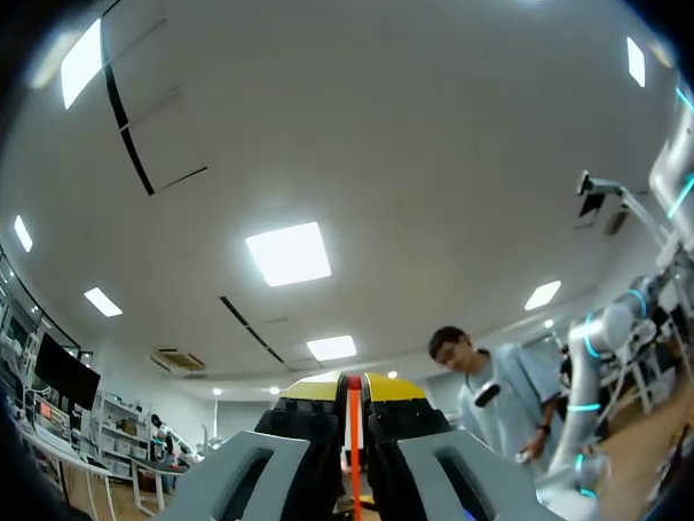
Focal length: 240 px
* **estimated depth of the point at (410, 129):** 4 ft
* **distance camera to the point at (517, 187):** 6 ft
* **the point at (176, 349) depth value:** 10 ft
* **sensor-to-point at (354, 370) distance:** 12 ft
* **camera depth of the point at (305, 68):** 3 ft
